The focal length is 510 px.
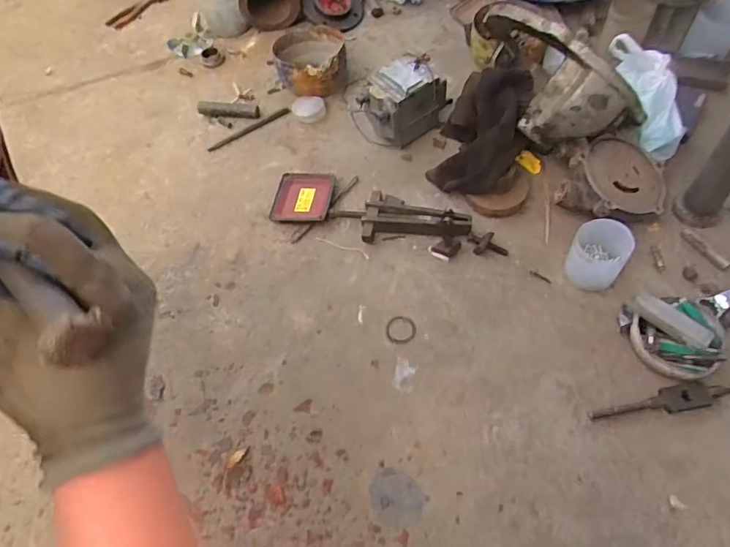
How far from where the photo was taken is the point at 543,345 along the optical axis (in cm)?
87.3

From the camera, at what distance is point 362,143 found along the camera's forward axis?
113.7 centimetres

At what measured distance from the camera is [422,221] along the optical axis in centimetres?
95.8

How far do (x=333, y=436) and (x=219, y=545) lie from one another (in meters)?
0.220

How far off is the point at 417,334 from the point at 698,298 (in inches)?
20.71

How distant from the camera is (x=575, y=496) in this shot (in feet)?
2.500

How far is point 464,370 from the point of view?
86.3 centimetres

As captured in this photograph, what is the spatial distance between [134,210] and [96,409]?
91.5 cm

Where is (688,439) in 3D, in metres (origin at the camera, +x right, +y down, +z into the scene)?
(0.507, 0.259, 0.798)

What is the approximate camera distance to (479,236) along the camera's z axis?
971 millimetres

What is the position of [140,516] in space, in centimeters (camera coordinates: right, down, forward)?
(-12.0, 13.0, 27.2)

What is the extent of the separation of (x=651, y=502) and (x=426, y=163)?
2.352ft

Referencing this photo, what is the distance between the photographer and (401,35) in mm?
1308

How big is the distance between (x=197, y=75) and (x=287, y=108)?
282 millimetres

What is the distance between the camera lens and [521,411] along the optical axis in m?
0.826

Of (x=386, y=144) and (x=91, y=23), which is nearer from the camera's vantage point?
(x=386, y=144)

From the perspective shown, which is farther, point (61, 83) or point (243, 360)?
point (61, 83)

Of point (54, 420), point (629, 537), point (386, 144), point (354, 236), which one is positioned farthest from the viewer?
point (386, 144)

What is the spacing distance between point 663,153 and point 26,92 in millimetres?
1534

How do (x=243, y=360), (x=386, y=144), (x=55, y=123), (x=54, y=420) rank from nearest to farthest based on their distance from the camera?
(x=54, y=420), (x=243, y=360), (x=386, y=144), (x=55, y=123)

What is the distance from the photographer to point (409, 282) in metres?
0.946

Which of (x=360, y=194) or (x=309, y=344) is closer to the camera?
(x=309, y=344)

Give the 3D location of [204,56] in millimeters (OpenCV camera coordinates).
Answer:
(-412, -556, 1307)
